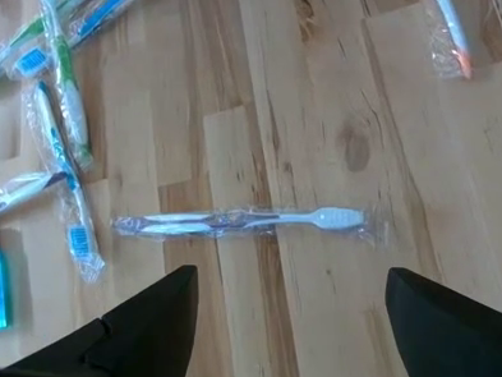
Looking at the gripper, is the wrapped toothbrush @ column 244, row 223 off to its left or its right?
left
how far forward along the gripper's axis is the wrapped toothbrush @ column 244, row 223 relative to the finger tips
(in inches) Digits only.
7.1
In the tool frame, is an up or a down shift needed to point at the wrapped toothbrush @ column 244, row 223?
down
